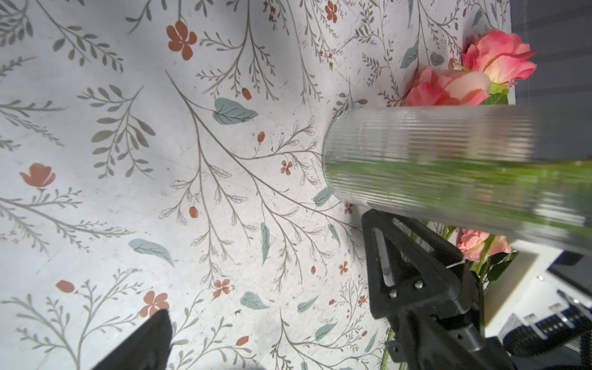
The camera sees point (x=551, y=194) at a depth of 0.12 meters.
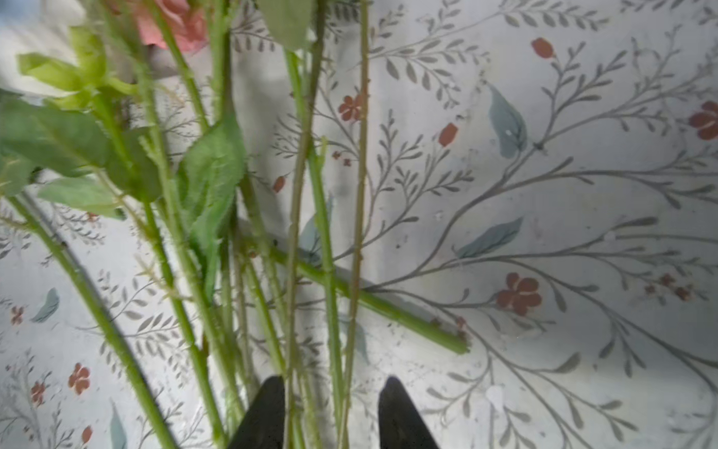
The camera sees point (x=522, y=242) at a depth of 0.15 meters.
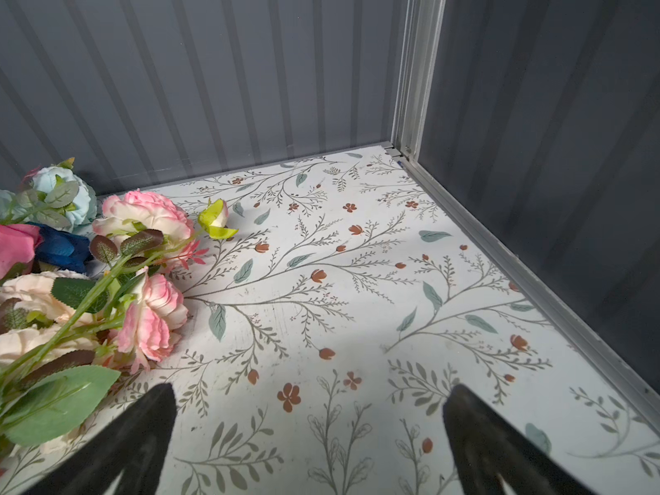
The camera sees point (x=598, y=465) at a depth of 0.17 meters.
